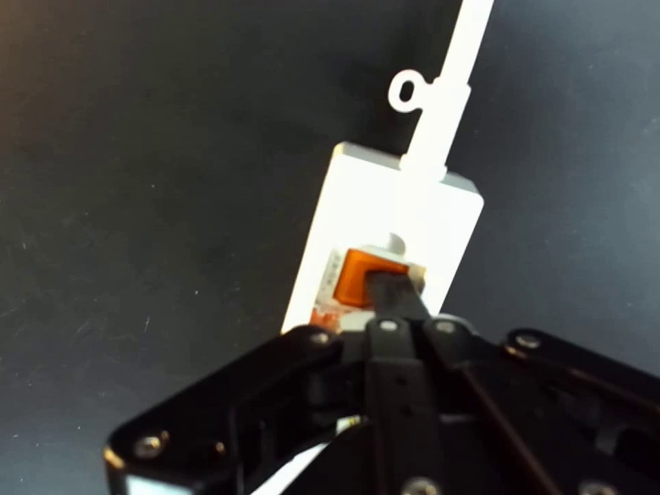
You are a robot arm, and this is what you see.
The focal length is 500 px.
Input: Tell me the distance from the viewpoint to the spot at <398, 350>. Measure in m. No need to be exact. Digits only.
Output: 0.12
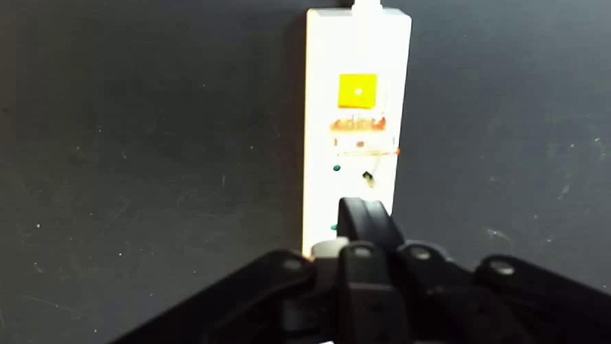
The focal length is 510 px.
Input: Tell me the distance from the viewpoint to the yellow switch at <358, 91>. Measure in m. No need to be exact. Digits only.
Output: 0.29
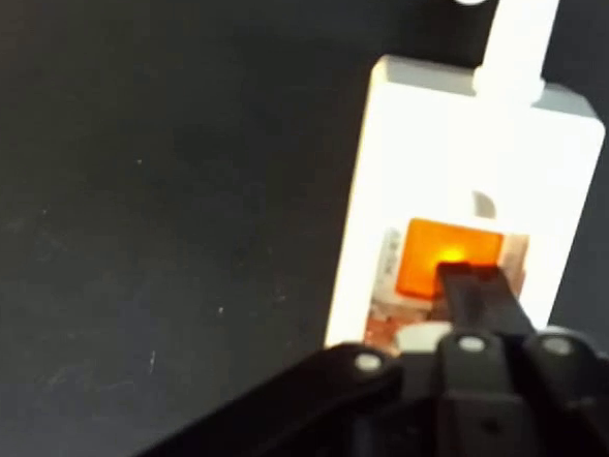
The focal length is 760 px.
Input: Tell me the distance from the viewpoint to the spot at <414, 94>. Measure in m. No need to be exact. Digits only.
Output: 0.16
